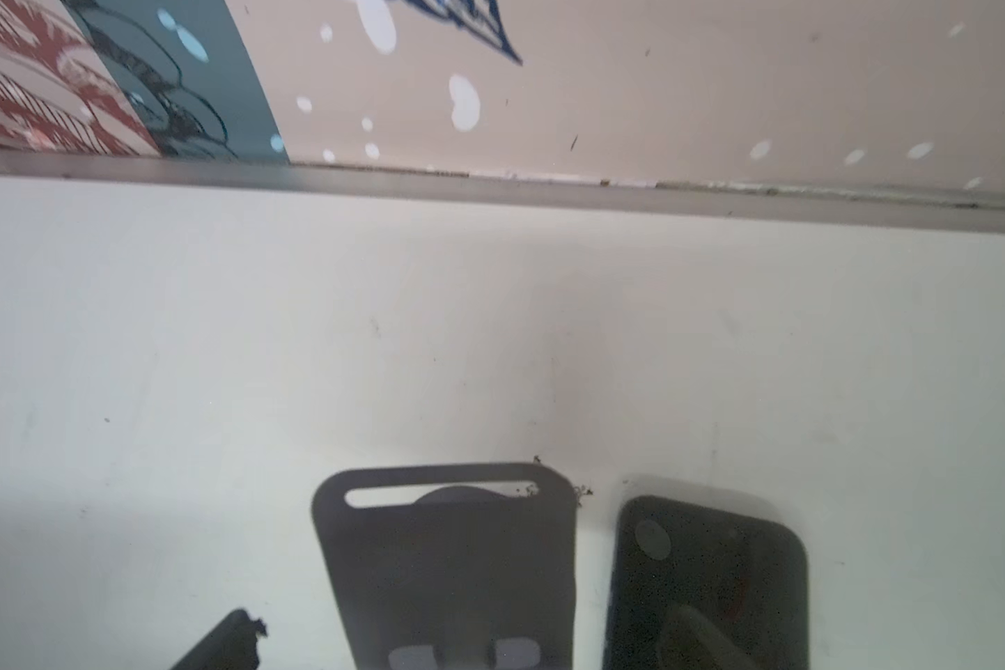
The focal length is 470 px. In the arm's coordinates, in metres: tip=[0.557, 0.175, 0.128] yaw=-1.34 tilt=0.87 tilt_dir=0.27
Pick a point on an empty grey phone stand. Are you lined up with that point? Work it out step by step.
Empty grey phone stand: pixel (450, 590)
Where the gripper would land if lowered straight down: (464, 622)
Gap right in the image ≈ -0.003 m
Gap up in the image ≈ 0.007 m
Image right, in the arm's axes = (cos(yaw), sin(yaw)) = (cos(-1.34), sin(-1.34)) = (0.229, -0.973)
Image up, in the arm's axes = (-sin(yaw), cos(yaw)) = (0.973, 0.229)
Move = gap right × image right + gap up × image up = -0.003 × (0.229, -0.973) + 0.007 × (0.973, 0.229) = (0.006, 0.005) m
New position = tip + move = (0.557, 0.175) + (0.006, 0.005) = (0.563, 0.180) m
Length of the move = √(0.006² + 0.005²) = 0.008 m
Lined up (within 0.02 m)? 0.008 < 0.02, so yes
